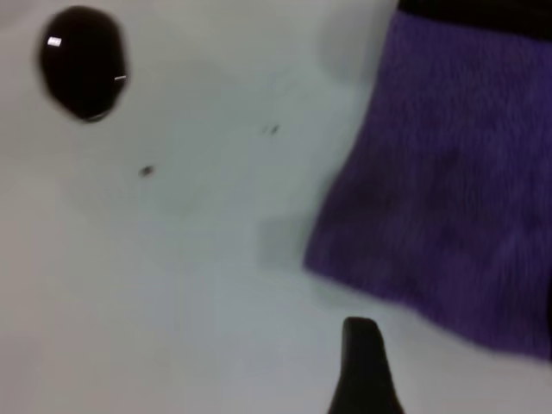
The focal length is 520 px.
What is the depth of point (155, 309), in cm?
23.4
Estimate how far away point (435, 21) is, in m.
0.19
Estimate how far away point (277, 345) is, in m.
0.23
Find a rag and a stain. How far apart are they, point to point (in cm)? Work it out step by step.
Rag: at (448, 172), depth ≈ 19.8 cm
Stain: at (83, 61), depth ≈ 21.6 cm
Difference across the image ≈ 15.1 cm
Depth difference = 21.6 - 19.8 = 1.8 cm
Total distance = sqrt(difference across the image^2 + depth difference^2) = sqrt(15.1^2 + 1.8^2) = 15.2 cm
